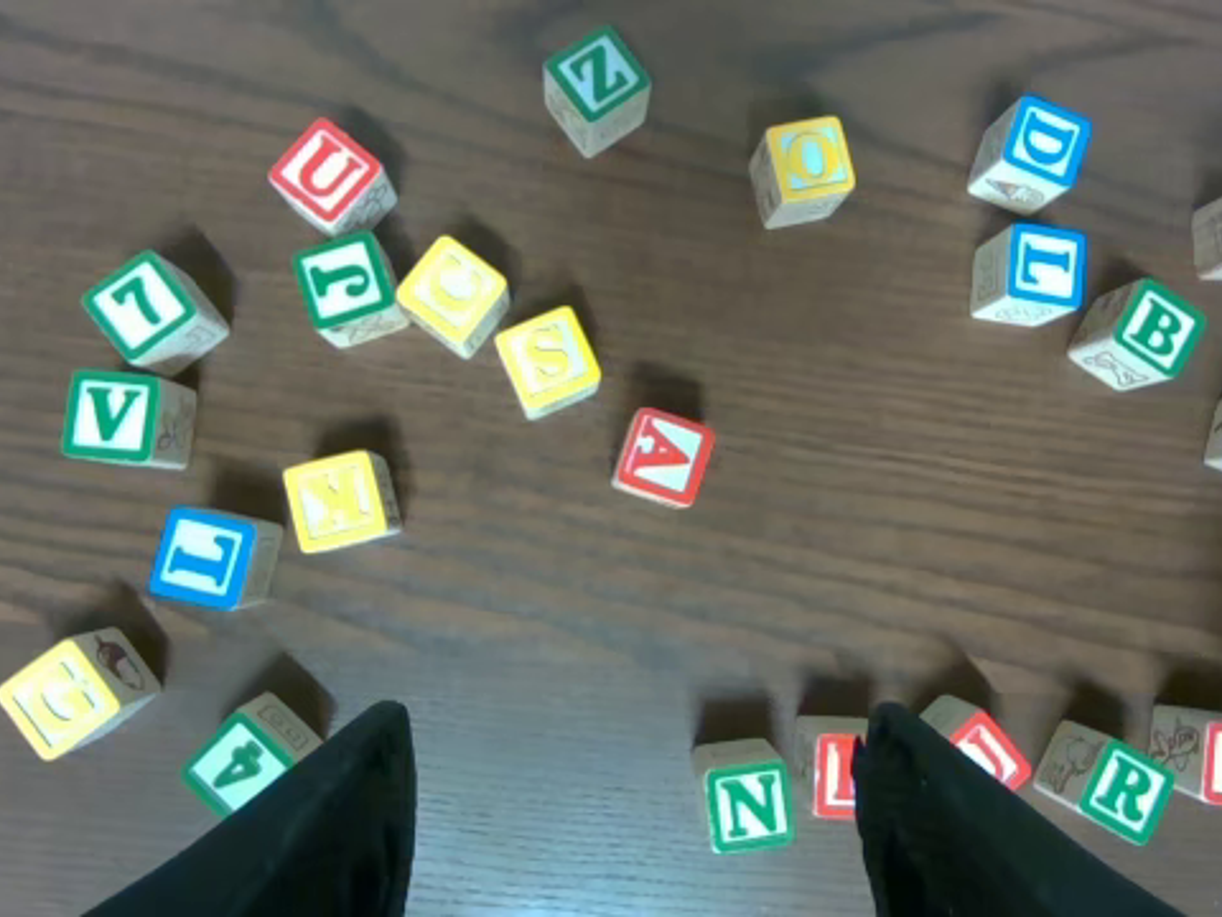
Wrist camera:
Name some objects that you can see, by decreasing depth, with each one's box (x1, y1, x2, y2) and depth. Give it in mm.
green letter block: [1115, 280, 1204, 377], 316 mm
yellow letter block: [751, 117, 855, 229], 309 mm
green letter block: [545, 28, 652, 158], 305 mm
green letter block: [1082, 741, 1174, 846], 300 mm
red letter block: [614, 408, 715, 509], 296 mm
yellow letter block: [496, 306, 601, 420], 296 mm
yellow letter block: [397, 237, 509, 359], 296 mm
red letter block: [270, 117, 397, 234], 295 mm
red letter block: [794, 716, 868, 820], 293 mm
green letter block: [295, 232, 410, 349], 292 mm
green letter block: [695, 739, 794, 853], 289 mm
yellow letter block: [285, 451, 400, 553], 286 mm
green letter block: [61, 369, 196, 469], 282 mm
blue letter block: [148, 507, 283, 611], 281 mm

